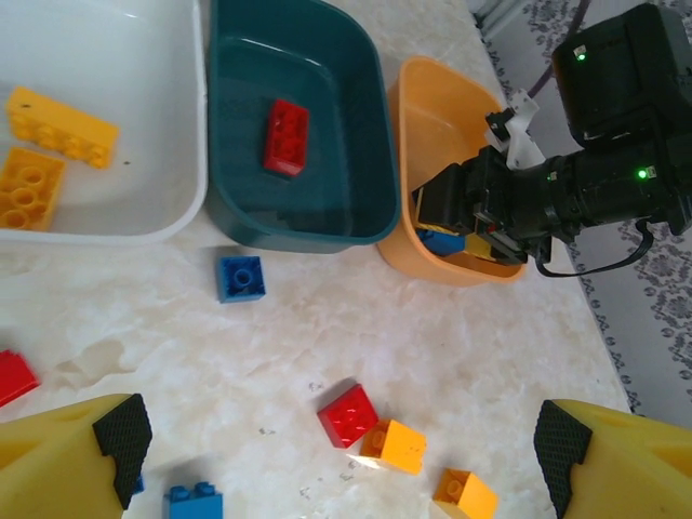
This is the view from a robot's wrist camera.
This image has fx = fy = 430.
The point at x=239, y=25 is 2 centimetres above the tabletop.
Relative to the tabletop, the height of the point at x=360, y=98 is 4 centimetres.
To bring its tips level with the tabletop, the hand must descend 24 centimetres.
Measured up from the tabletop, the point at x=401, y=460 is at 3 centimetres.
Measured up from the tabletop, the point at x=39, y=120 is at 3 centimetres.
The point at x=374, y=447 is 2 centimetres above the tabletop.
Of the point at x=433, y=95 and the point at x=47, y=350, the point at x=433, y=95 is higher.
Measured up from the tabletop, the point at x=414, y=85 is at 4 centimetres.
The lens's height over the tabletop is 33 centimetres.
